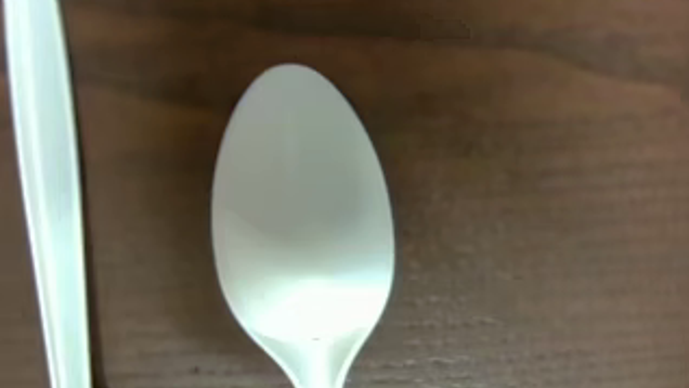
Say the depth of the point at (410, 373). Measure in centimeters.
approximately 15.4 centimeters
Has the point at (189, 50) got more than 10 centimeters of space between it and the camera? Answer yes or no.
yes
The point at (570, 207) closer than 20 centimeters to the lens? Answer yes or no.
yes
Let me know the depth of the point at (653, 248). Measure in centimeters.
approximately 15.3 centimeters
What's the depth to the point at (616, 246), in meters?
approximately 0.153 meters
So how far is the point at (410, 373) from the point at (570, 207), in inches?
approximately 2.0 inches
